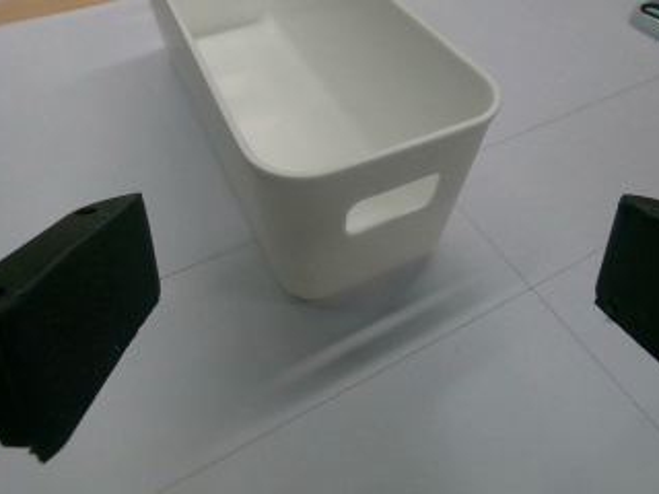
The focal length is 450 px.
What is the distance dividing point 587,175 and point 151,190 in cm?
26.1

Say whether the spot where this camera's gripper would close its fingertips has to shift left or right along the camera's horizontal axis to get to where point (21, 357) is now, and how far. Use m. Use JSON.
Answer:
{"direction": "left", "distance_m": 0.048}

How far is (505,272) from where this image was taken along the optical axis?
0.227 meters

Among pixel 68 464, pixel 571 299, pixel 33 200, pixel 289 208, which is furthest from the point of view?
pixel 33 200

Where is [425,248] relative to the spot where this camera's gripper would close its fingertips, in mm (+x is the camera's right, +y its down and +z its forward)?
(38, 5, 112)

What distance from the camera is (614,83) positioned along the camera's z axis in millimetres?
319

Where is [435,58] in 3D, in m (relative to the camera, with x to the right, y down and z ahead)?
(0.046, -0.081, 0.189)

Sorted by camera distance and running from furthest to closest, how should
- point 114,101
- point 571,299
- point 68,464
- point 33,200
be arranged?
point 114,101, point 33,200, point 571,299, point 68,464

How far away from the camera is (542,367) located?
0.197m

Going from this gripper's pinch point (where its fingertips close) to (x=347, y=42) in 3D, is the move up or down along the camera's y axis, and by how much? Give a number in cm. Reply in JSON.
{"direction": "up", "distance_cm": 11.6}

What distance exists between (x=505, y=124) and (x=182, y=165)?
0.690 ft

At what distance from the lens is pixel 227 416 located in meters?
0.188

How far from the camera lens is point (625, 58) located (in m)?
0.336

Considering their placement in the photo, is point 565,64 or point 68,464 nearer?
point 68,464

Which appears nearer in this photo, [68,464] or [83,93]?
[68,464]

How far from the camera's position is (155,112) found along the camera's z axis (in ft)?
0.999

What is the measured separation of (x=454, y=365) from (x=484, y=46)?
270mm

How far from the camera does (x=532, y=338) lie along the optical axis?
20.5 cm

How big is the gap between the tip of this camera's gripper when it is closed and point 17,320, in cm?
7.1

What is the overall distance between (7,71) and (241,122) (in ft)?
0.613

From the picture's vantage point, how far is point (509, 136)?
0.287 m

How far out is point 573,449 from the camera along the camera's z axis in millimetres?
176

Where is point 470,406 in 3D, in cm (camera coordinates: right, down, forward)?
(6.0, 6.8, 18.8)

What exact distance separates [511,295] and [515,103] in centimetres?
15.7

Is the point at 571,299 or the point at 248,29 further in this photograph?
the point at 248,29

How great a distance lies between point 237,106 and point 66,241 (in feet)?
0.834

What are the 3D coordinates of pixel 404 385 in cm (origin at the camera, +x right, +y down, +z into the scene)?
(3.3, 6.1, 19.3)
